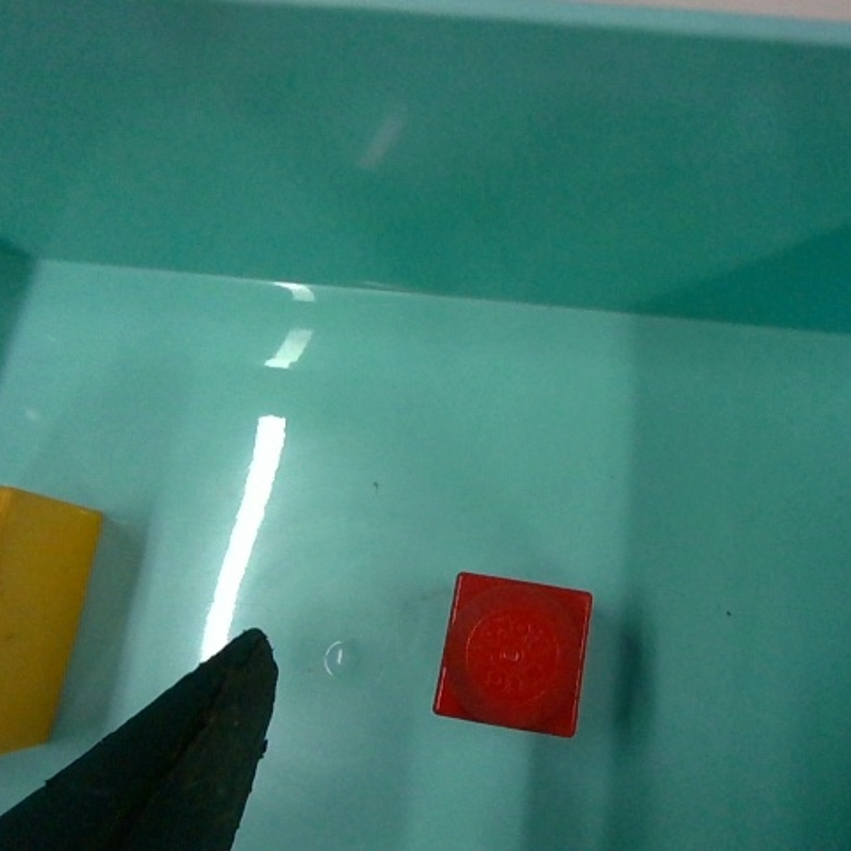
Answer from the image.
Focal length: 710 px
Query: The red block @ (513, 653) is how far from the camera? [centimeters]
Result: 13.8 cm
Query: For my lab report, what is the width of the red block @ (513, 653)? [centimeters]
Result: 2.8 cm
